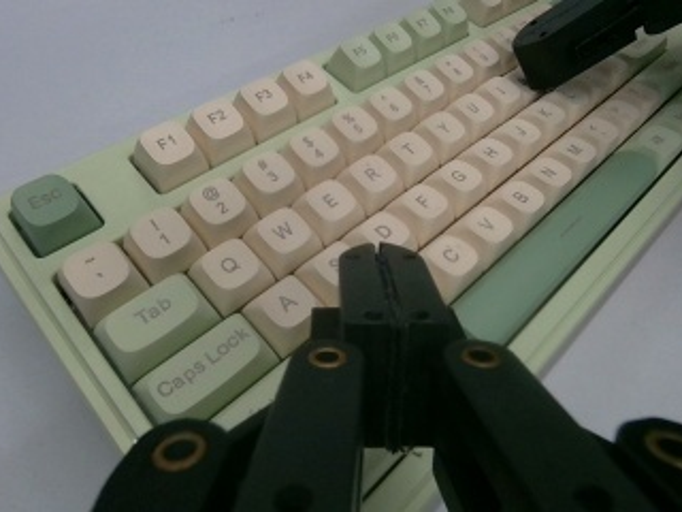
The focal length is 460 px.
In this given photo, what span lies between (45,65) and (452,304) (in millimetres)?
221

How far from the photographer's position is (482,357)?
0.068 m

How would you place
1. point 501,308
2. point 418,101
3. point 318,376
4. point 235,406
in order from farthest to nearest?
point 418,101 → point 501,308 → point 235,406 → point 318,376

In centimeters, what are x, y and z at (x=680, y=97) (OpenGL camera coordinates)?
(15.0, 7.0, -20.7)

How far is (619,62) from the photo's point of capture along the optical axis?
0.212 metres

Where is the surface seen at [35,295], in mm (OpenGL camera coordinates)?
(-81, -11, -120)

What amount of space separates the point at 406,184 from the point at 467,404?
10.9cm

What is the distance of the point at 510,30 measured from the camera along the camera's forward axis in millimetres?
210

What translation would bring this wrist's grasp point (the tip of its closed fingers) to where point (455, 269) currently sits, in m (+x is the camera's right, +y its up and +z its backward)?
(0.027, 0.004, -0.023)

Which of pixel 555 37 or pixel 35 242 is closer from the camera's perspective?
pixel 35 242

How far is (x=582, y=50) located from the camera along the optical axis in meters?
0.180

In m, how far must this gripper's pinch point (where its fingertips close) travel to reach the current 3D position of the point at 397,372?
0.042

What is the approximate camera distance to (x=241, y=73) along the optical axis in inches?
9.04

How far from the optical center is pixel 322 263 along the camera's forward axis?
132 mm

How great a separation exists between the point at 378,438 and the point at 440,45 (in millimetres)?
181

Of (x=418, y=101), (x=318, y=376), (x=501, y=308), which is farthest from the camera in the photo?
(x=418, y=101)

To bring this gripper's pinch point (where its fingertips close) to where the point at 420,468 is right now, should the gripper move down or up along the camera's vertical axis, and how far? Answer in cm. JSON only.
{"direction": "down", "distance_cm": 3.8}

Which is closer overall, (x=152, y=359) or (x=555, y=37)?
(x=152, y=359)

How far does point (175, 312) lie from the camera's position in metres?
0.117

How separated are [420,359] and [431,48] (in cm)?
16.8

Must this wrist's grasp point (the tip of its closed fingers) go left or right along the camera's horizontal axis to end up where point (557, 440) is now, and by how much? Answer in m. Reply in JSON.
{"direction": "right", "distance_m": 0.017}

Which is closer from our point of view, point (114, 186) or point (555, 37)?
point (114, 186)

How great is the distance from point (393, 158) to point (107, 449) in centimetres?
12.5

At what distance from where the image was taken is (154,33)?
24.2 centimetres

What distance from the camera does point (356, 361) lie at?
0.066m

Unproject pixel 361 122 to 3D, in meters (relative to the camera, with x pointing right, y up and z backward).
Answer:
(0.007, 0.047, -0.163)

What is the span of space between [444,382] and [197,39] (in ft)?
0.782
